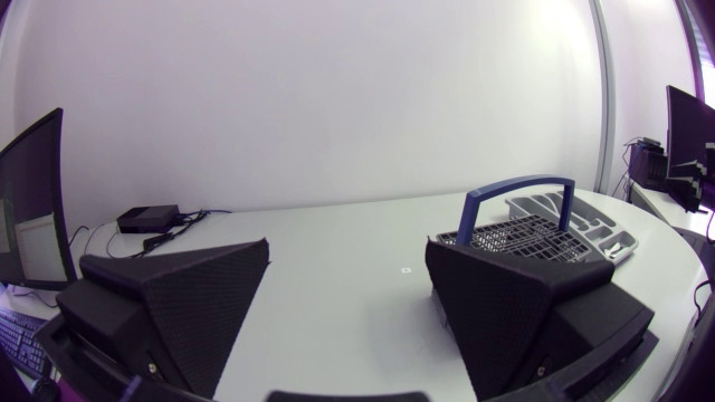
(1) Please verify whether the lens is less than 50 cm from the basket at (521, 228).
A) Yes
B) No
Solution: A) Yes
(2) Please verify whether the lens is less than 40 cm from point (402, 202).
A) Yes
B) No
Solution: B) No
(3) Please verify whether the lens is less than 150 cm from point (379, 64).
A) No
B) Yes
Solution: B) Yes
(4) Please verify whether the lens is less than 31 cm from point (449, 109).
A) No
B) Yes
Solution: A) No
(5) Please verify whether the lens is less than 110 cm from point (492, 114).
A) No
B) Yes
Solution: B) Yes
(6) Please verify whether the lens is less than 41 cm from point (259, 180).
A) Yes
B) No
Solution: B) No
